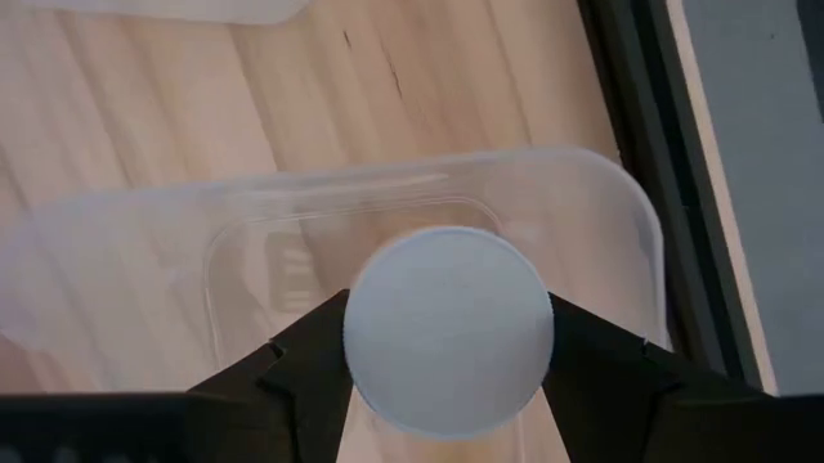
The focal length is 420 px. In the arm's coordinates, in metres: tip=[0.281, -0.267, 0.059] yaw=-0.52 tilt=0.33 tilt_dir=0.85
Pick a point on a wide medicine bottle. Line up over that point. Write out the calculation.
Wide medicine bottle: pixel (448, 329)
Where the gripper would land: (449, 304)
Offset right in the image ≈ -0.004 m
Offset up in the image ≈ -0.001 m
Image right, in the arm's axes = (cos(yaw), sin(yaw)) = (cos(-0.52), sin(-0.52)) = (0.868, -0.497)
Image up, in the arm's axes = (-sin(yaw), cos(yaw)) = (0.497, 0.868)
Move = offset right · image right + offset up · image up = -0.004 · (0.868, -0.497) + (-0.001) · (0.497, 0.868) = (-0.004, 0.001) m
New position = tip + move = (0.281, -0.267) + (-0.004, 0.001) = (0.277, -0.266) m
Length of the move = √((-0.004)² + 0.001²) = 0.004 m
Already lined up (within 0.02 m)? 0.004 < 0.02, so yes
